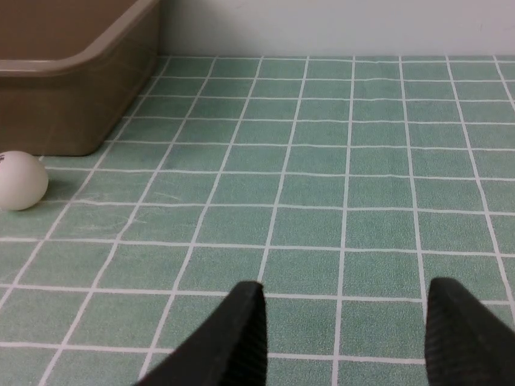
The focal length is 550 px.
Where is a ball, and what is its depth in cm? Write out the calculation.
Location: (14, 176)
Opposite edges: (14, 150), (14, 210)
Size in the image = 210 − 150 = 60 px
True size ≈ 4.0 cm
Depth = focal length × true size / size in the image = 550 × 4.0 / 60 = 36.7 cm
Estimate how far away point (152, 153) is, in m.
0.440
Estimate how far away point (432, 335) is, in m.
0.113
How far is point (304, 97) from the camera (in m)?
0.513
